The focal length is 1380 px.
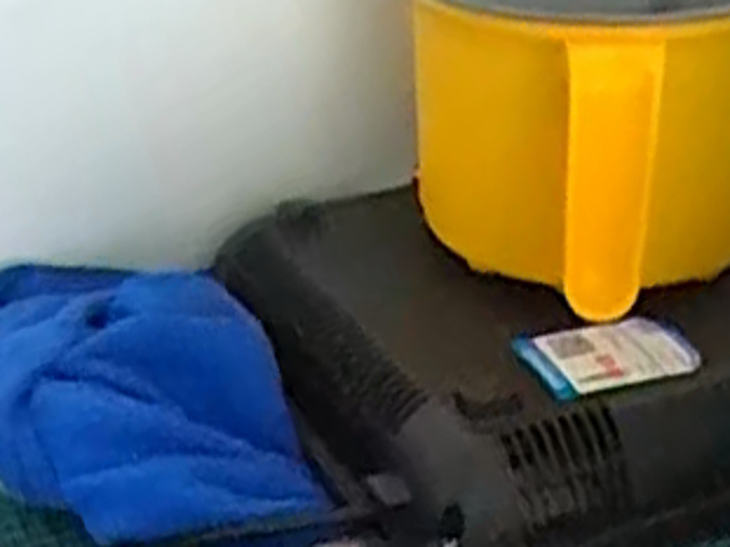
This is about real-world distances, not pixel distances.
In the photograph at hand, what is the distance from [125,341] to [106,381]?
0.019 meters

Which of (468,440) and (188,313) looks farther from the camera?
(188,313)

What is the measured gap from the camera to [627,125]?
0.513 meters

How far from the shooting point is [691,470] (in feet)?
1.774

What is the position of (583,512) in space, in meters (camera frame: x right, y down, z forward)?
(0.083, 0.091, 0.527)

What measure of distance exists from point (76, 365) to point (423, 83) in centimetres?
18.8

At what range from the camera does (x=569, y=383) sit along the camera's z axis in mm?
530

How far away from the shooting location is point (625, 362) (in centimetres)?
54.9

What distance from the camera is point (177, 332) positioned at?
1.861ft

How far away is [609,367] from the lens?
544mm

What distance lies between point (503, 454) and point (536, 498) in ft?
0.075

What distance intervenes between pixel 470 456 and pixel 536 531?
42 mm

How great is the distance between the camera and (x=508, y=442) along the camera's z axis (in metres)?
0.507

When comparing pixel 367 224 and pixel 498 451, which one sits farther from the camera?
pixel 367 224

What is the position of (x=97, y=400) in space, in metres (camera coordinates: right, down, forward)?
(-0.109, 0.051, 0.554)

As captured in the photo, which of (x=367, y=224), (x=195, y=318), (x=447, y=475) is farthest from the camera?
(x=367, y=224)

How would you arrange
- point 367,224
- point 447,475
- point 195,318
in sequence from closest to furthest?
point 447,475, point 195,318, point 367,224

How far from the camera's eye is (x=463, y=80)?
0.575 metres

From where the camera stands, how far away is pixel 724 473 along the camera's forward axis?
21.56 inches

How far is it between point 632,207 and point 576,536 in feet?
0.413

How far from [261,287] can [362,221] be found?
59 mm

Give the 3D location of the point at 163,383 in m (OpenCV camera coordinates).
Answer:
(-0.082, 0.045, 0.556)
